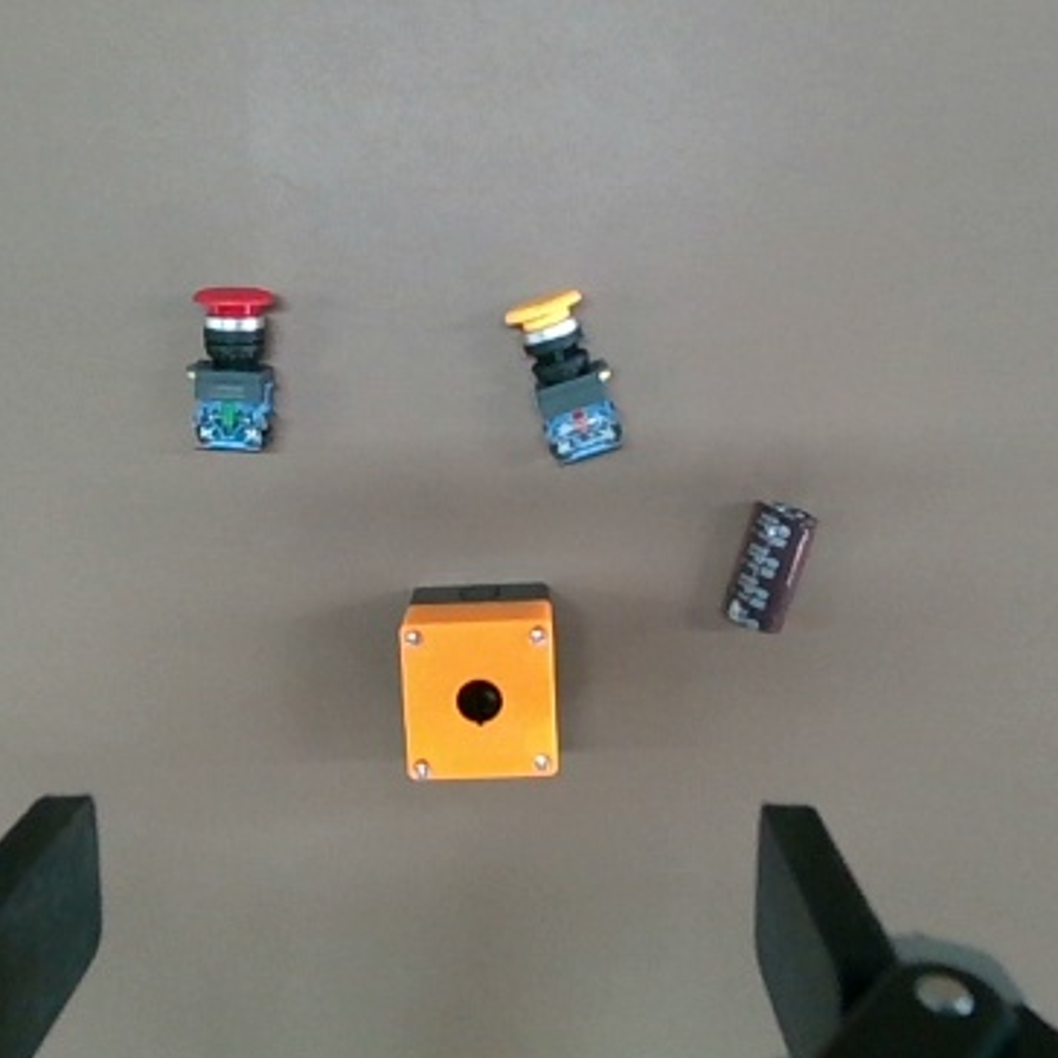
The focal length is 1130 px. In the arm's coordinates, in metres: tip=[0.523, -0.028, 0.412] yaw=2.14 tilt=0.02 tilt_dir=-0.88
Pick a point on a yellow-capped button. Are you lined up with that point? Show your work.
Yellow-capped button: at (565, 385)
Where the gripper would land: (501, 443)
Gap right in the image ≈ 0.031 m
Gap up in the image ≈ 0.032 m
Image right, in the arm's axes = (cos(yaw), sin(yaw)) = (cos(2.14), sin(2.14)) = (-0.539, 0.842)
Image up, in the arm's axes = (-sin(yaw), cos(yaw)) = (-0.842, -0.539)
Move = gap right × image right + gap up × image up = 0.031 × (-0.539, 0.842) + 0.032 × (-0.842, -0.539) = (-0.044, 0.009) m
Target = tip + move = (0.523, -0.028) + (-0.044, 0.009) = (0.479, -0.019) m
Length of the move = √((-0.044)² + 0.009²) = 0.045 m
Lined up (within 0.02 m)? 0.045 ≥ 0.02, so no
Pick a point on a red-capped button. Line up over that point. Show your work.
Red-capped button: at (236, 379)
Where the gripper would land: (501, 443)
Gap right in the image ≈ -0.127 m
Gap up in the image ≈ 0.036 m
Image right, in the arm's axes = (cos(yaw), sin(yaw)) = (cos(2.14), sin(2.14)) = (-0.539, 0.842)
Image up, in the arm's axes = (-sin(yaw), cos(yaw)) = (-0.842, -0.539)
Move = gap right × image right + gap up × image up = -0.127 × (-0.539, 0.842) + 0.036 × (-0.842, -0.539) = (0.038, -0.126) m
Target = tip + move = (0.523, -0.028) + (0.038, -0.126) = (0.561, -0.154) m
Length of the move = √(0.038² + (-0.126)²) = 0.132 m
Lined up before moving (within 0.02 m)? 0.132 ≥ 0.02, so no
